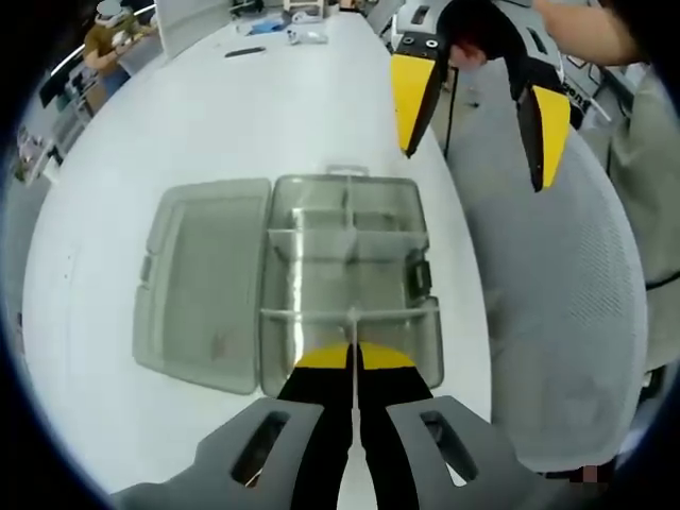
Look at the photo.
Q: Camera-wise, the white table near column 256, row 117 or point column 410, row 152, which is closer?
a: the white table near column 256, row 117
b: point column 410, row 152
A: b: point column 410, row 152
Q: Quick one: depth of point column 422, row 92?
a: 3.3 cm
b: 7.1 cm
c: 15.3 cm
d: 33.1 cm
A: b: 7.1 cm
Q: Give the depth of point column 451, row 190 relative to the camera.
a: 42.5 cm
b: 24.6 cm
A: b: 24.6 cm
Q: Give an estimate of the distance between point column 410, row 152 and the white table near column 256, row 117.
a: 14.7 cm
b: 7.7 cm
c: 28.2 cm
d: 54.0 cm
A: c: 28.2 cm
